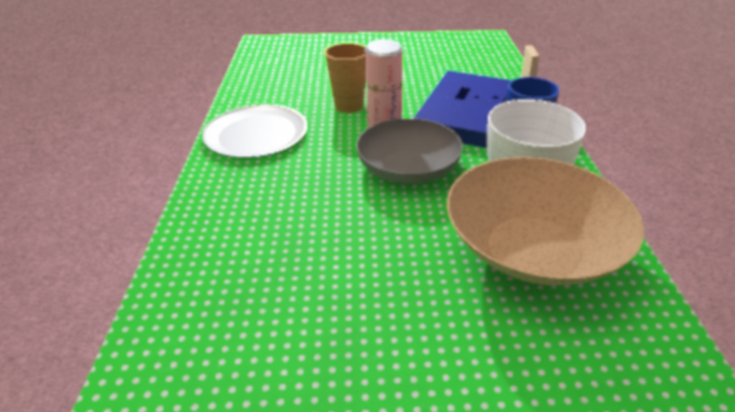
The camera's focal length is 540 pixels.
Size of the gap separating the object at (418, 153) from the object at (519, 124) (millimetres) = 35
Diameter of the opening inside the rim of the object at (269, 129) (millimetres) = 148
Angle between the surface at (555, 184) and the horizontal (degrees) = 50
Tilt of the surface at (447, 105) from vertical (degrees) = 89
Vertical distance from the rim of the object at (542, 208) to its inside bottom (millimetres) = 54
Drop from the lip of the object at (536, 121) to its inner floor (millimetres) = 65
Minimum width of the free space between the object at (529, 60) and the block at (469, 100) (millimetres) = 33
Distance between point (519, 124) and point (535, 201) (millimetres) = 171
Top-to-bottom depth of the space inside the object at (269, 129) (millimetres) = 8
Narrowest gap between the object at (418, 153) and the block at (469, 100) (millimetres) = 12
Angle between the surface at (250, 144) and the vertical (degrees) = 90
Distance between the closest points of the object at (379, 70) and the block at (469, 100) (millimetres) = 17
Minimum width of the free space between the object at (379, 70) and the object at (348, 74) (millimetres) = 35
